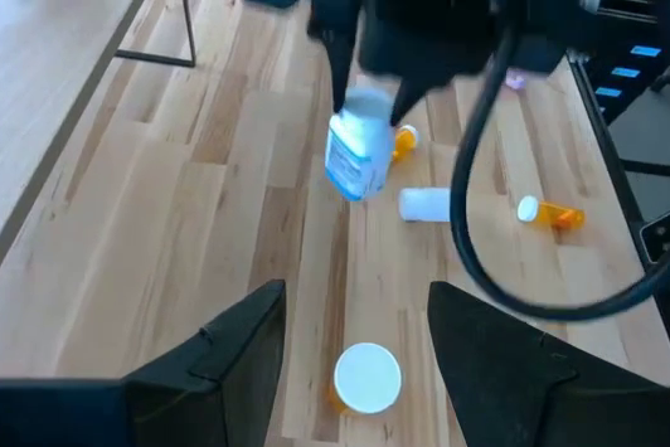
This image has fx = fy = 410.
Quick check: width of the bottle located at column 359, row 149? (in inches) Round it.
Answer: 2 inches
I'm curious how long the bottle located at column 359, row 149 is. (in inches) Round it.
Answer: 4 inches
Can you estimate how wide the wide white cap located at column 368, row 369 actually is? (in inches) Round it.
Answer: 2 inches
